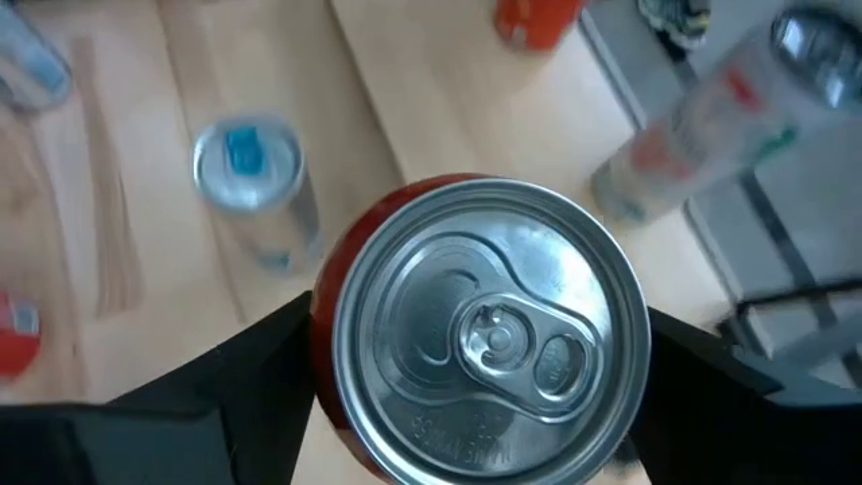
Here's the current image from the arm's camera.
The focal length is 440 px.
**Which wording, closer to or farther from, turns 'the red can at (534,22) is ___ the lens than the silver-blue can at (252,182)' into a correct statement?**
farther from

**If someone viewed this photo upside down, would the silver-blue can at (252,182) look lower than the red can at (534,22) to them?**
no

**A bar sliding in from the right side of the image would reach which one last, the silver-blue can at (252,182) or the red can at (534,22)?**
the silver-blue can

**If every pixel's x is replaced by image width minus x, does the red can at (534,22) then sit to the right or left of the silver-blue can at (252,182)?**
left

